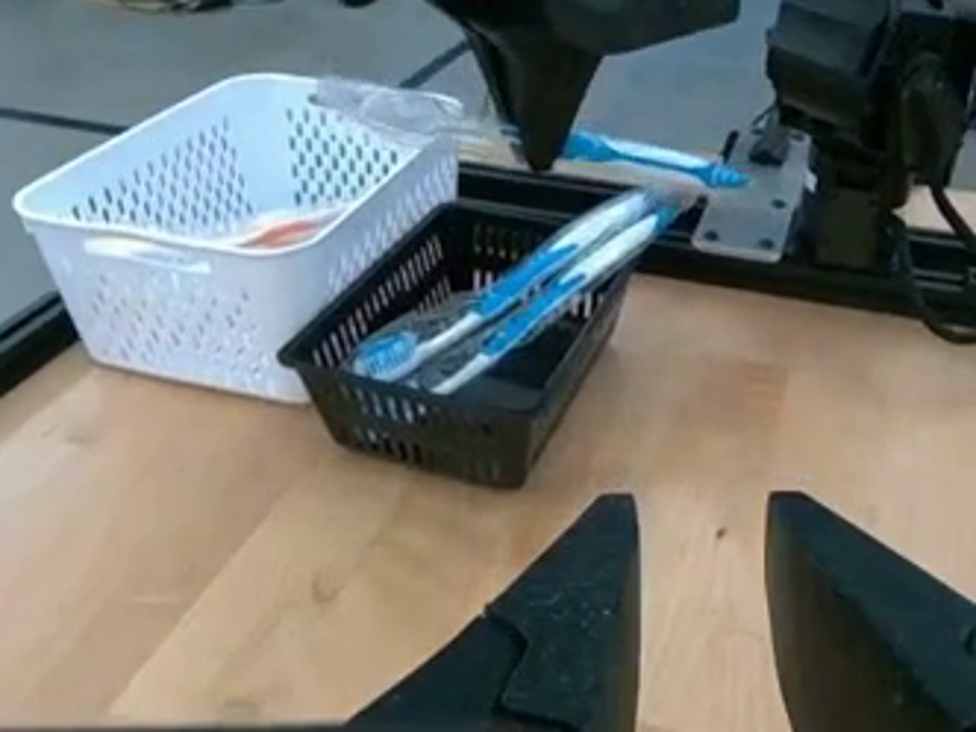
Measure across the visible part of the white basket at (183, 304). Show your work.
Physical span: about 19.7 cm
Edges: (79, 335), (449, 146)
Span in the image = sqrt((449 - 79)^2 + (335 - 146)^2) = 415 px
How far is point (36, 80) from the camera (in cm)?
320.0
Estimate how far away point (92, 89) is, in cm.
313.8
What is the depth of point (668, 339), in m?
0.486
